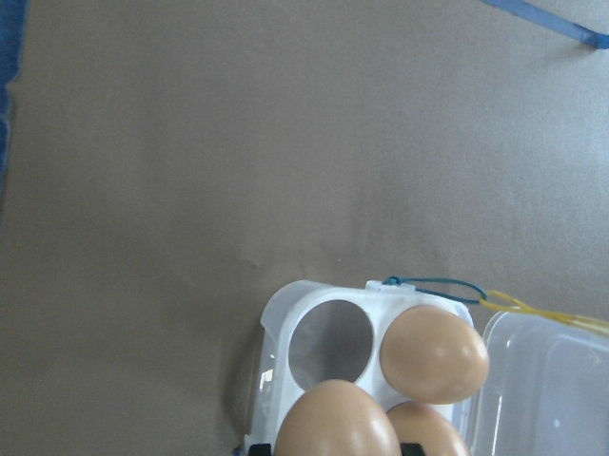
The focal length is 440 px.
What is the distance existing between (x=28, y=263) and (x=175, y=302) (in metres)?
0.060

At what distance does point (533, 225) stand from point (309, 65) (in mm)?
181

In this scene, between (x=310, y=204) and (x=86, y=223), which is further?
(x=310, y=204)

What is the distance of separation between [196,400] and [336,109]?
0.518 feet

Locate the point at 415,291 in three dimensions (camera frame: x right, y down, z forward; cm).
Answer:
(5.3, 2.9, 21.4)

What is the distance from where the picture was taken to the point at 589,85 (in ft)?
1.004

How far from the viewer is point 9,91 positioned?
0.171 metres

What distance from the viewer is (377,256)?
0.242 meters

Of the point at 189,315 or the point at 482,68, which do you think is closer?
the point at 189,315

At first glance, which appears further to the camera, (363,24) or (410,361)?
(363,24)

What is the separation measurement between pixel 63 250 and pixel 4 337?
0.040m

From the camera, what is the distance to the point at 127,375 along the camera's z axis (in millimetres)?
193

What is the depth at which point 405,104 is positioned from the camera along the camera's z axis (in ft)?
0.804

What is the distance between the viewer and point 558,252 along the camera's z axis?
301 millimetres

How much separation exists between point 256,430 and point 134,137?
0.143m

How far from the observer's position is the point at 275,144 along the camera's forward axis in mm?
216

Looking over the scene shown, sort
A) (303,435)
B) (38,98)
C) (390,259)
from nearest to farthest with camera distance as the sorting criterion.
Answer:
1. (303,435)
2. (38,98)
3. (390,259)

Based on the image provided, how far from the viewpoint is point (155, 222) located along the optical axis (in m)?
0.195

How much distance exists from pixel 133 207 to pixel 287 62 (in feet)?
0.331

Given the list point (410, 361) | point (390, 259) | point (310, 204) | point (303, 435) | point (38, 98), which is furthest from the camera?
point (390, 259)

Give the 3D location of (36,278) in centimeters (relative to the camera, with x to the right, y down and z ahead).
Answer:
(-10.7, 1.9, 17.7)

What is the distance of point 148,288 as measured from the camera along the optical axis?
195 millimetres

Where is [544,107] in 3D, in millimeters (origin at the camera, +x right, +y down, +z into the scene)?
(157, -81, 290)
